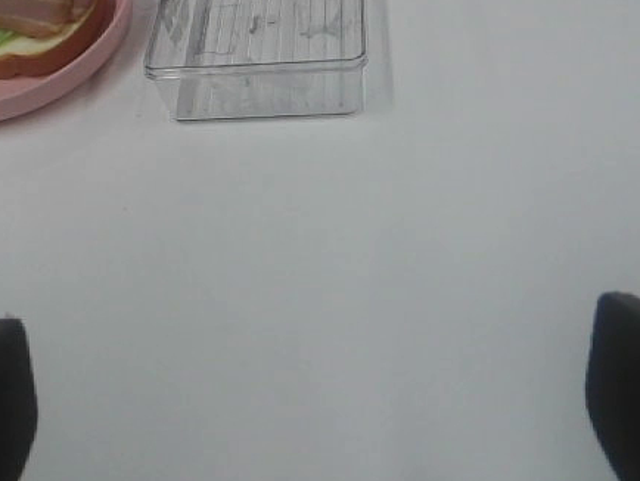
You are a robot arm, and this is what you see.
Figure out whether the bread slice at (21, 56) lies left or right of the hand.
left
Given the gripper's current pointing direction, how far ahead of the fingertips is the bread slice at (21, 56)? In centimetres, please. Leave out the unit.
38.1
